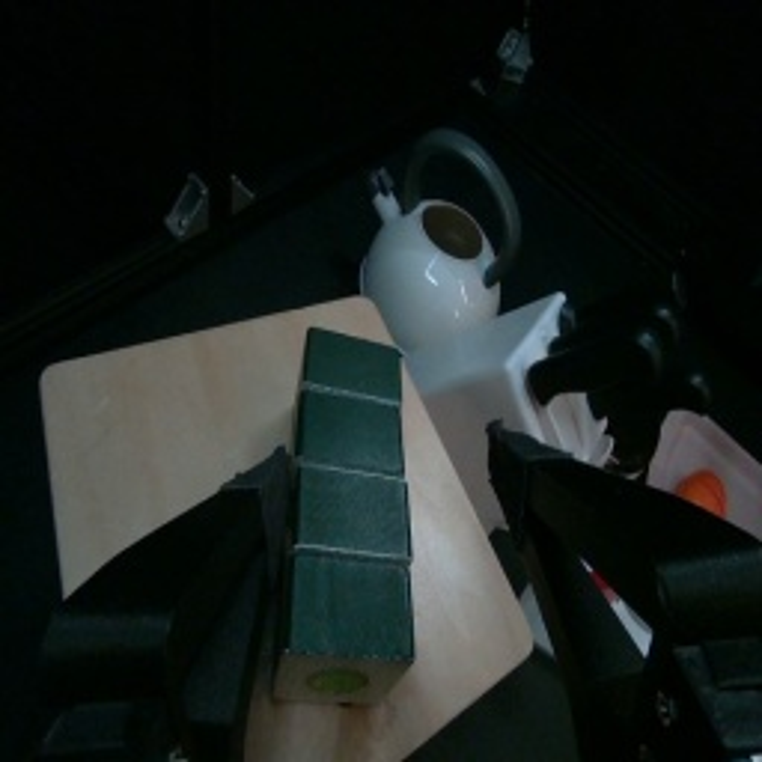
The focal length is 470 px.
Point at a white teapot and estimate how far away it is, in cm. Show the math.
Pixel: (430, 272)
Endpoints: (362, 291), (510, 192)
Apparent size = √((510 − 362)² + (291 − 192)²) = 178 px
True size ≈ 11.7 cm
Distance from the camera = focal length × true size ÷ apparent size = 470 × 11.7 ÷ 178 = 30.9 cm
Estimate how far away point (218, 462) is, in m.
0.170
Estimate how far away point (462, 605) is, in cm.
16.0
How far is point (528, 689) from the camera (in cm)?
26.2
